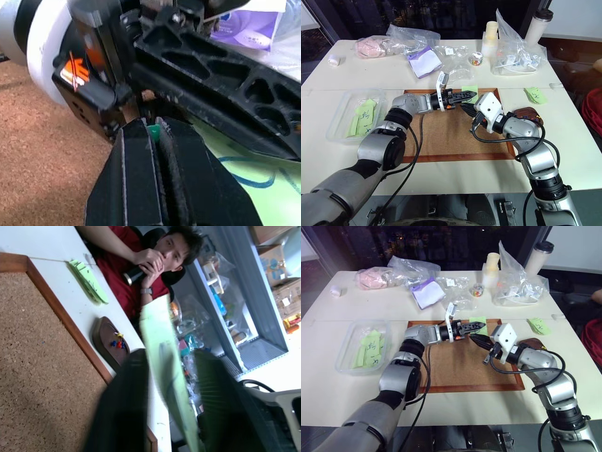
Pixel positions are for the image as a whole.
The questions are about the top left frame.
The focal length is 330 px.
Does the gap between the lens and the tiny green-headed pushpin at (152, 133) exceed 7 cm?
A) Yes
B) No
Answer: A
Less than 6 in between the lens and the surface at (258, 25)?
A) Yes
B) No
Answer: B
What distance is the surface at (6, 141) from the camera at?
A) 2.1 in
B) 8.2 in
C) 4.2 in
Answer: B
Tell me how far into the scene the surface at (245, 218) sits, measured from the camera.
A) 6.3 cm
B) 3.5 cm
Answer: A
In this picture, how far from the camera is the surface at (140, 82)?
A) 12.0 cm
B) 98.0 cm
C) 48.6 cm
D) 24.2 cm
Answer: A
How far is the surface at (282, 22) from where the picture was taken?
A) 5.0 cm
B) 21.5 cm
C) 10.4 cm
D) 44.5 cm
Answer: D
